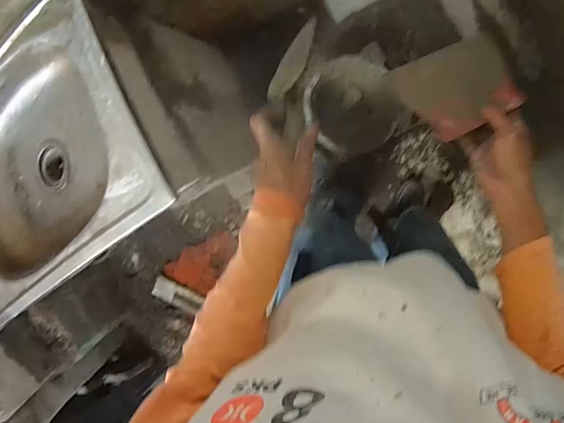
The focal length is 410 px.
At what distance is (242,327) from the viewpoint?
1.459ft

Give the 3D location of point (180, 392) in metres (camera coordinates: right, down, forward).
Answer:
(-0.107, 0.179, 0.377)

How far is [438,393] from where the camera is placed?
247mm

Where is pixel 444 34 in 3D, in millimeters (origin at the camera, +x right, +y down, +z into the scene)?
(519, -591, 1197)

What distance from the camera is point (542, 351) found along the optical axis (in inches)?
14.43

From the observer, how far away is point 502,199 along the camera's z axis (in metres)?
0.45

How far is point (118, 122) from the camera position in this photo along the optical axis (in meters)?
0.57

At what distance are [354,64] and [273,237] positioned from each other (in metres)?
0.85

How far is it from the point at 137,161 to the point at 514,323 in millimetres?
553

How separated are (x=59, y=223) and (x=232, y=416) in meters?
0.72

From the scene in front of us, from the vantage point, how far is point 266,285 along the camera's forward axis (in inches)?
18.17

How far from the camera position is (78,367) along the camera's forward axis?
1334 mm

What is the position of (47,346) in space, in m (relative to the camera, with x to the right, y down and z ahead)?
(-0.811, 0.446, 1.178)

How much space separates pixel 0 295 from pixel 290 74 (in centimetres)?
70.4

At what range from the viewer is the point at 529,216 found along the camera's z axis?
42.8 cm

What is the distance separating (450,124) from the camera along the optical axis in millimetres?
486
